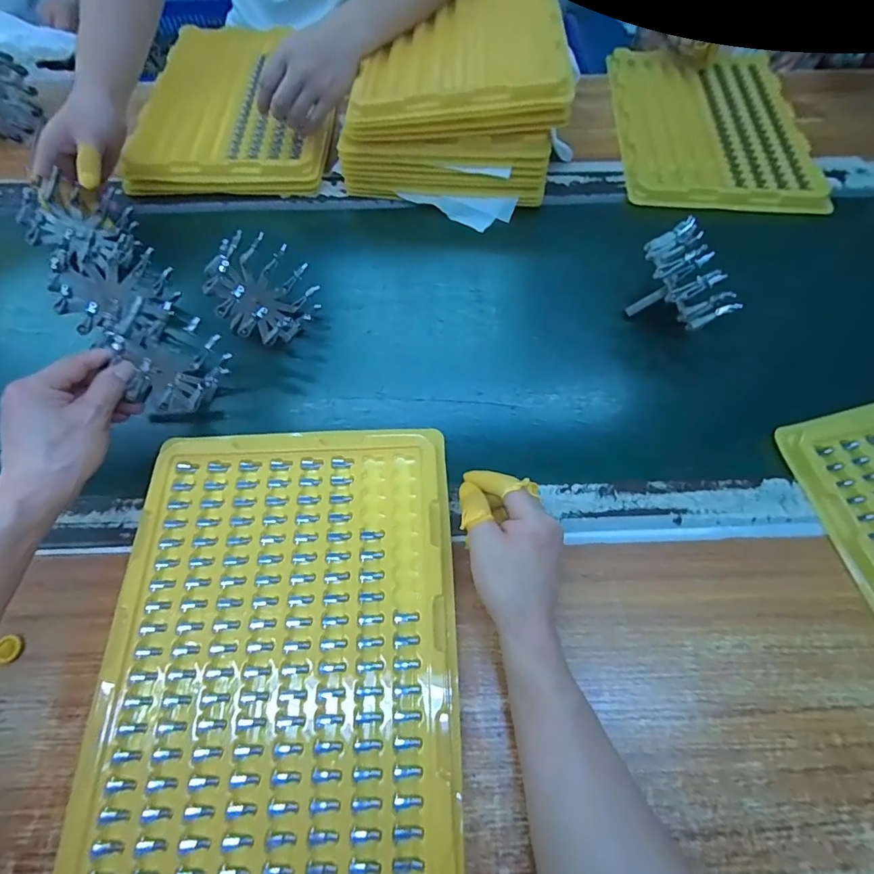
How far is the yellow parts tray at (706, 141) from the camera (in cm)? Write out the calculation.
Endpoints: (609, 57), (831, 212)
Physical size ~ 40.2 cm
Size in the image = sqrt((831 - 609)**2 + (212 - 57)**2) = 271 px
Focal length ~ 460 px
Depth = focal length * physical size / size in the image = 460 * 40.2 / 271 = 68.2 cm
